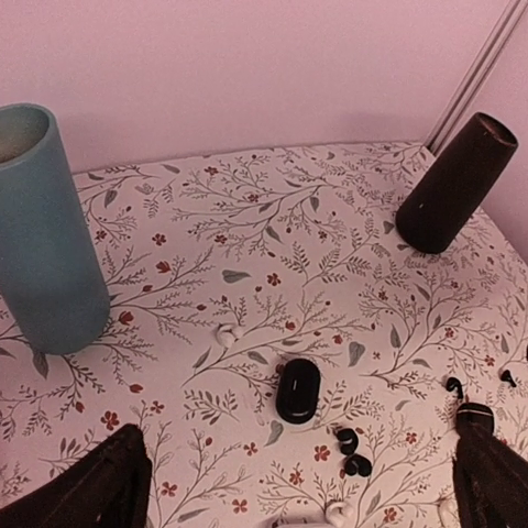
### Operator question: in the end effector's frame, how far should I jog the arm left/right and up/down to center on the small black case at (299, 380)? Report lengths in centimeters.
0.2 centimeters left and 16.3 centimeters down

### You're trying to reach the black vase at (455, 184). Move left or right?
Right

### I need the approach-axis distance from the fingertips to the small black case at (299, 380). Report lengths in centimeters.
19.7 centimeters

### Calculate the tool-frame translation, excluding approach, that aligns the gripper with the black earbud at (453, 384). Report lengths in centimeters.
18.2 centimeters right and 22.2 centimeters down

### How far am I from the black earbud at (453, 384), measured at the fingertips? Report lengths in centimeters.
37.5 centimeters

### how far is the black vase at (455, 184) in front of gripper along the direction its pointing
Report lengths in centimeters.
39.2 centimeters

